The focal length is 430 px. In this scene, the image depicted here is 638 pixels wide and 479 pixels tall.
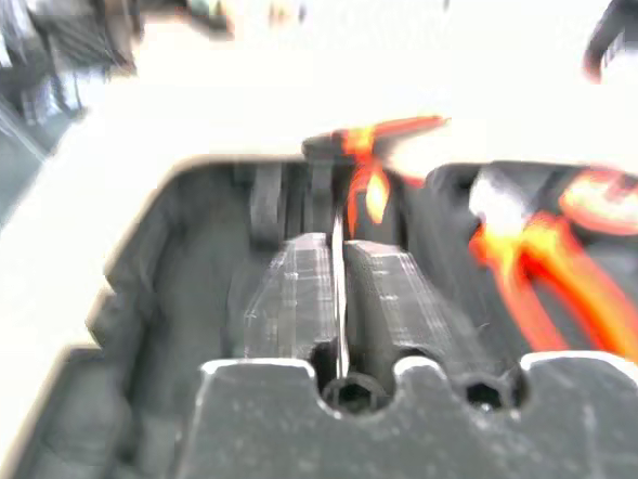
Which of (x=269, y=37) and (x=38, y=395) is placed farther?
(x=269, y=37)

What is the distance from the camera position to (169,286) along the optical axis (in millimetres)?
195

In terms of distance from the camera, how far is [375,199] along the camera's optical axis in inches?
9.12

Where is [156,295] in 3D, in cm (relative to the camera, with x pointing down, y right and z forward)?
(2.4, -7.1, 18.5)

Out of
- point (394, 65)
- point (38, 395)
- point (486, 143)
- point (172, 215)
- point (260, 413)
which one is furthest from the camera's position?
point (394, 65)

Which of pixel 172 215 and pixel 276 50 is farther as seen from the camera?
pixel 276 50

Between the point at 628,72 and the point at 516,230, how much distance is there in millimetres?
287

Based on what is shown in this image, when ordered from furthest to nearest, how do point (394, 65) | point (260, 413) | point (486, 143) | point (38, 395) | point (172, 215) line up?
point (394, 65)
point (486, 143)
point (172, 215)
point (38, 395)
point (260, 413)

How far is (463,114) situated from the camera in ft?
1.241

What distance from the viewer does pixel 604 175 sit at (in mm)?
263

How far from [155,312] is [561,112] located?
0.387m

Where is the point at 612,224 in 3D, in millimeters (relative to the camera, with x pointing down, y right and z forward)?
(-8, 153, 227)

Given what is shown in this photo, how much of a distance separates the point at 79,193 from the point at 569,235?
0.936 feet

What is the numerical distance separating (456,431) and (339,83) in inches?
16.14

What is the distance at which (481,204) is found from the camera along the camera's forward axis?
24.1 cm

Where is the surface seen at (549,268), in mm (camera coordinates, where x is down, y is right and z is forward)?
(13, 108, 204)

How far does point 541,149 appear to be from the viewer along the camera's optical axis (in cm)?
33.4

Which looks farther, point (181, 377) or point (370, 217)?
point (370, 217)

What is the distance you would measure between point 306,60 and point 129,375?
40.7 centimetres

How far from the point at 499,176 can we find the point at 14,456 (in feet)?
0.866

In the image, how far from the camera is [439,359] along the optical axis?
67 millimetres

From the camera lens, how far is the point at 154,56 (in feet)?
1.503

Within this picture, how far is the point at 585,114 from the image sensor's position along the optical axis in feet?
1.278
